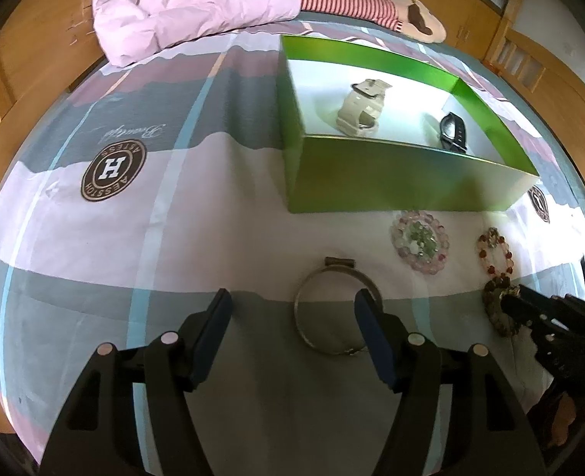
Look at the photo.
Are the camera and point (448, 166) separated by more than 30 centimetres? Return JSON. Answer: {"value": false}
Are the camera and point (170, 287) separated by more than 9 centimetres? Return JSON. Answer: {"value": true}
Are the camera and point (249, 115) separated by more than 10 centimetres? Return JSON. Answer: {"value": true}
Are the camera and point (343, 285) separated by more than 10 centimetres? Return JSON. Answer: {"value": true}
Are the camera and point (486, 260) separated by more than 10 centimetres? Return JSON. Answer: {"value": true}
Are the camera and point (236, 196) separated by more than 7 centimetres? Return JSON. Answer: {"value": true}
